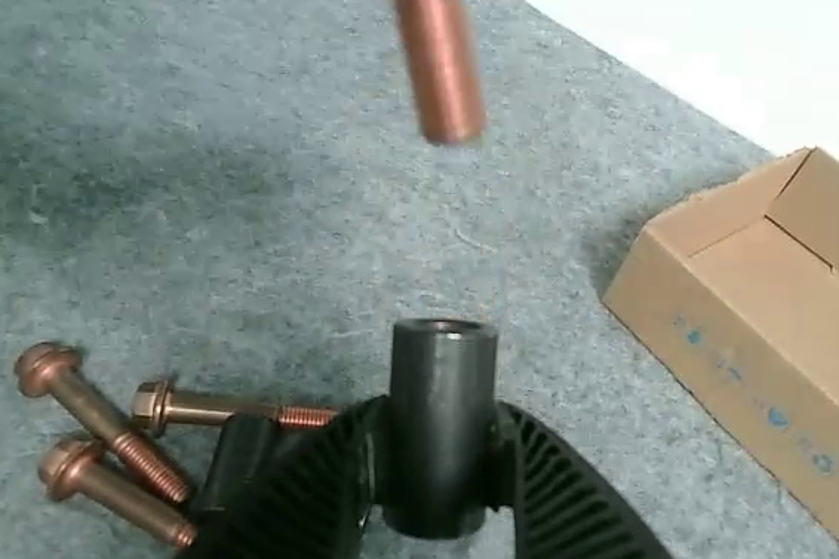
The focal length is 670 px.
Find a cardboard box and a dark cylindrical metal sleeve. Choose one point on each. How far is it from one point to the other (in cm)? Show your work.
Cardboard box: at (777, 289), depth: about 35.1 cm
Dark cylindrical metal sleeve: at (442, 405), depth: about 11.3 cm
Gap across the image: about 16.6 cm
Depth gap = 35.1 - 11.3 = 23.8 cm
Straight-line distance = sqrt(gap across the image^2 + depth gap^2) = sqrt(16.6^2 + 23.8^2) = 29.0 cm
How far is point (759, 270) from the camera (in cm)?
35.7
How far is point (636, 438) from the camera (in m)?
0.269
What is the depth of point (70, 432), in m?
0.221
